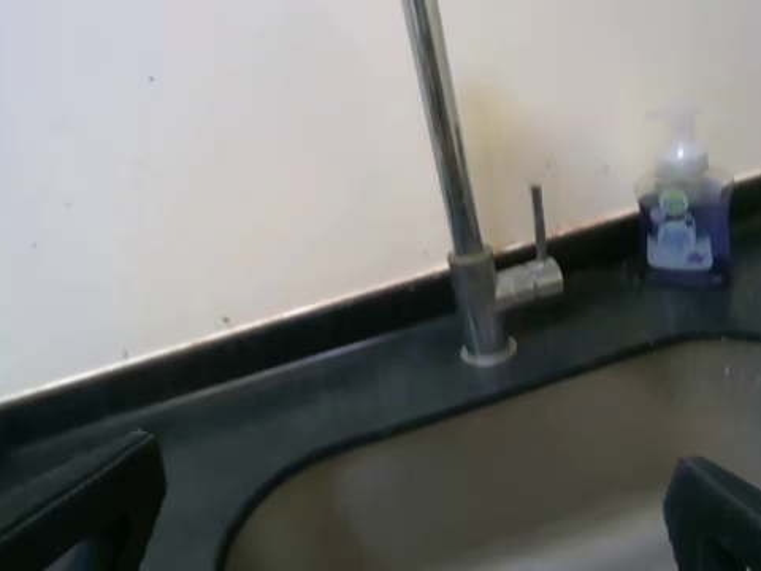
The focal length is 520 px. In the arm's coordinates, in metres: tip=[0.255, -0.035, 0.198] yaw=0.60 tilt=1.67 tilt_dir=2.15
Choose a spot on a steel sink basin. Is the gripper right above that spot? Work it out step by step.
Steel sink basin: pixel (546, 475)
Where the gripper would land: below the image
Error right in the image ≈ 0.015 m
Error up in the image ≈ 0.145 m
Image right, in the arm's axes = (cos(yaw), sin(yaw)) = (cos(0.60), sin(0.60)) = (0.825, 0.565)
Image up, in the arm's axes = (-sin(yaw), cos(yaw)) = (-0.565, 0.825)
Move = error right × image right + error up × image up = 0.015 × (0.825, 0.565) + 0.145 × (-0.565, 0.825) = (-0.070, 0.128) m
Goal = tip + move = (0.255, -0.035) + (-0.070, 0.128) = (0.185, 0.093) m
Length of the move = √((-0.070)² + 0.128²) = 0.146 m
Lined up (within 0.02 m)? 0.146 ≥ 0.02, so no
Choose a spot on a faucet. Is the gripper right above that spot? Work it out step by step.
Faucet: pixel (455, 206)
Where the gripper would land: below the image
Error right in the image ≈ -0.006 m
Error up in the image ≈ 0.276 m
Image right, in the arm's axes = (cos(yaw), sin(yaw)) = (cos(0.60), sin(0.60)) = (0.825, 0.565)
Image up, in the arm's axes = (-sin(yaw), cos(yaw)) = (-0.565, 0.825)
Move = error right × image right + error up × image up = -0.006 × (0.825, 0.565) + 0.276 × (-0.565, 0.825) = (-0.161, 0.224) m
Goal = tip + move = (0.255, -0.035) + (-0.161, 0.224) = (0.094, 0.189) m
Length of the move = √((-0.161)² + 0.224²) = 0.276 m
Lined up (within 0.02 m)? 0.276 ≥ 0.02, so no
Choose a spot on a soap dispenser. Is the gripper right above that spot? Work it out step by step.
Soap dispenser: pixel (684, 206)
Where the gripper would land: below the image
Error right in the image ≈ 0.158 m
Error up in the image ≈ 0.317 m
Image right, in the arm's axes = (cos(yaw), sin(yaw)) = (cos(0.60), sin(0.60)) = (0.825, 0.565)
Image up, in the arm's axes = (-sin(yaw), cos(yaw)) = (-0.565, 0.825)
Move = error right × image right + error up × image up = 0.158 × (0.825, 0.565) + 0.317 × (-0.565, 0.825) = (-0.049, 0.351) m
Goal = tip + move = (0.255, -0.035) + (-0.049, 0.351) = (0.206, 0.316) m
Length of the move = √((-0.049)² + 0.351²) = 0.354 m
Lined up (within 0.02 m)? 0.354 ≥ 0.02, so no
